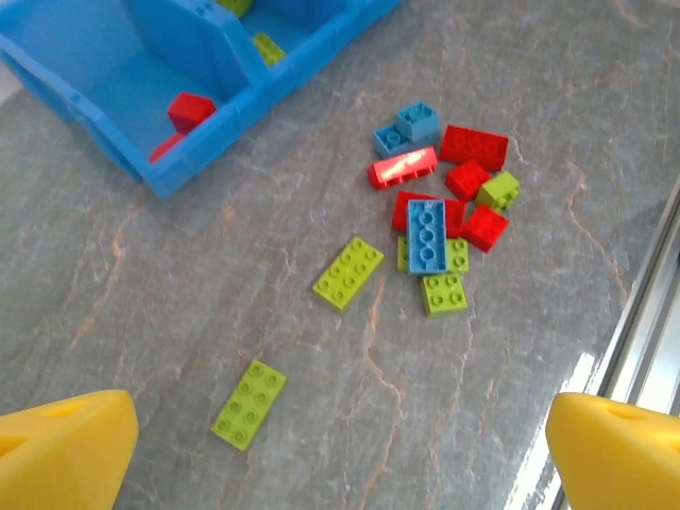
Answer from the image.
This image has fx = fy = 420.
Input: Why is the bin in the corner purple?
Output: The bin is actually blue, not purple.
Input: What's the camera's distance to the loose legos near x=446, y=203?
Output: 39.1 centimetres
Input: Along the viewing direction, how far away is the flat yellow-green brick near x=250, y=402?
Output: 33.2 centimetres
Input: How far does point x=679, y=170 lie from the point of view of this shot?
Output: 42.5 centimetres
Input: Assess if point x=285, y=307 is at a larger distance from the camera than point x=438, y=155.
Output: no
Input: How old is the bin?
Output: Can't tell from the photo
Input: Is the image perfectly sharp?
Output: No, it's a bit soft
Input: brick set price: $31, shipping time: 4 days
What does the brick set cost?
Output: $31
